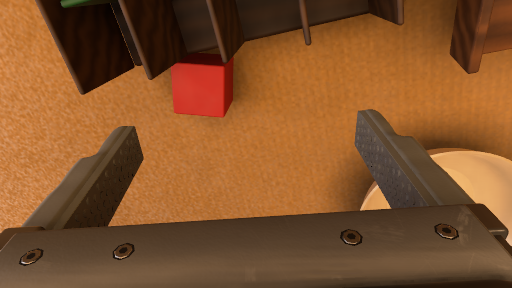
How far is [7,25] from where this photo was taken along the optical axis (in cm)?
33.7

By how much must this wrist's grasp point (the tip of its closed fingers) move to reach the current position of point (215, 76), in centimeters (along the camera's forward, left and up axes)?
(12.3, 3.2, 5.6)

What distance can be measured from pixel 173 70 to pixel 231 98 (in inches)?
2.79

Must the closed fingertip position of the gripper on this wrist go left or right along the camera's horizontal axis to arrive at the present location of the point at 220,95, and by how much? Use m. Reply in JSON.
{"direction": "left", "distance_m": 0.028}

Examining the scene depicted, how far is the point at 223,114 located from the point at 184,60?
0.200ft

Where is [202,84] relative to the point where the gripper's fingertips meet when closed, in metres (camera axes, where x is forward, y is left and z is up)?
(0.128, 0.045, 0.050)

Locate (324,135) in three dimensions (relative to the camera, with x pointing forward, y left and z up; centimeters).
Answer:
(35.6, -7.7, 1.0)

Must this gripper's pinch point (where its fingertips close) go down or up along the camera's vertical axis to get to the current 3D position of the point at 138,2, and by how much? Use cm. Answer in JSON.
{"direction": "up", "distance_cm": 9.2}

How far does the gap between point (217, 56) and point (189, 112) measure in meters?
0.063

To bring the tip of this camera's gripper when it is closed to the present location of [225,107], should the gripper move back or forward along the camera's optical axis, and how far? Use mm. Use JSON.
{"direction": "forward", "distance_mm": 142}

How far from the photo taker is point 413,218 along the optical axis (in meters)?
0.074

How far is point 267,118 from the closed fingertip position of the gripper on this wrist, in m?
0.192

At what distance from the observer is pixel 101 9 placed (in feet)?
0.877

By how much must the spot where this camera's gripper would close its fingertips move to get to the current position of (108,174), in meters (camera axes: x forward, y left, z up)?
(-0.036, 0.055, -0.017)

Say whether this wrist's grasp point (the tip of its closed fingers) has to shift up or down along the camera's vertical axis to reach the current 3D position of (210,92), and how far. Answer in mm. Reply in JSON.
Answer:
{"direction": "up", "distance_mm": 43}

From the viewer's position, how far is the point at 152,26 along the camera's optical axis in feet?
0.763

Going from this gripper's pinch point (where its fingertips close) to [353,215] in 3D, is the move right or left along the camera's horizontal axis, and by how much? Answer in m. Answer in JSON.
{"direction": "right", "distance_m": 0.028}

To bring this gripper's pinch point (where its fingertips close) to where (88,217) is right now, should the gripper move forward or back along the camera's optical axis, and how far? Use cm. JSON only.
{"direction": "back", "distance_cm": 5.1}

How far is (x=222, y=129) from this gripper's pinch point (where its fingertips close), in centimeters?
20.5

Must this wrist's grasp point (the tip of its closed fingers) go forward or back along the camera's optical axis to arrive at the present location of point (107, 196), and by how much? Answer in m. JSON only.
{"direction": "back", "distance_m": 0.037}
